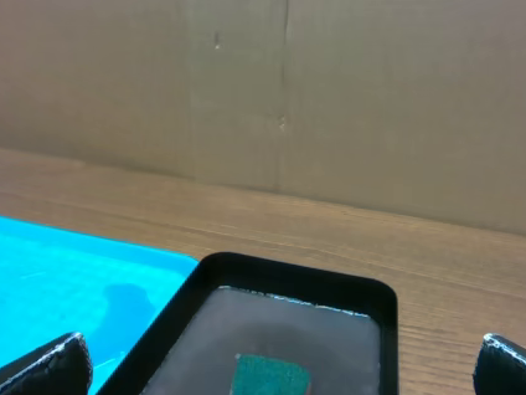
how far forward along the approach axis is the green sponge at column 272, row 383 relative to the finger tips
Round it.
0.15 m.
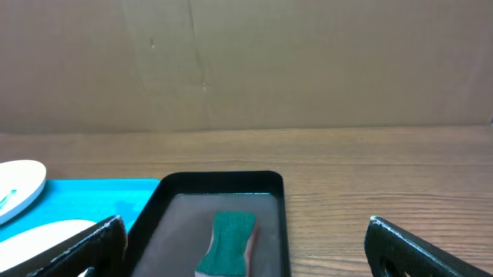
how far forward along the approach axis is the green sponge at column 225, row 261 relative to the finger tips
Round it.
0.11 m.
